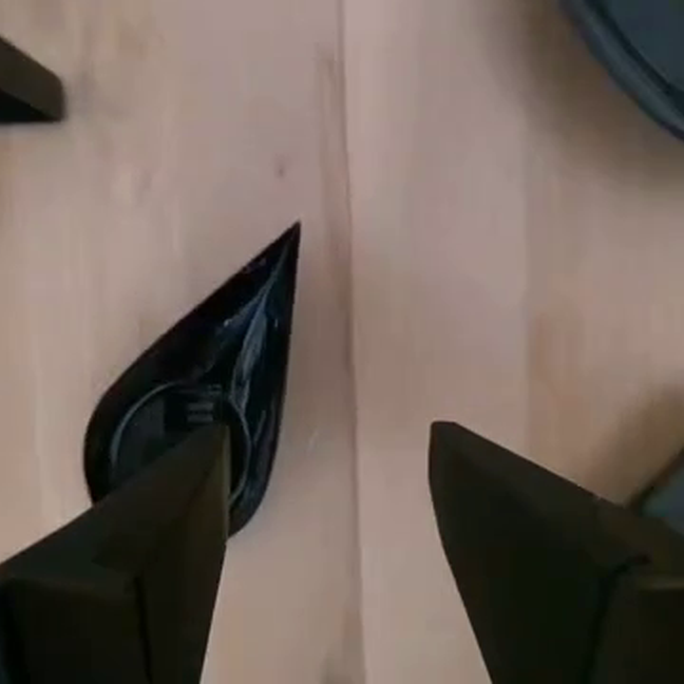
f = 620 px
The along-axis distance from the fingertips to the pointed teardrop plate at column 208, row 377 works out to five centimetres.
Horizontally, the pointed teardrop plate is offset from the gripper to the left.
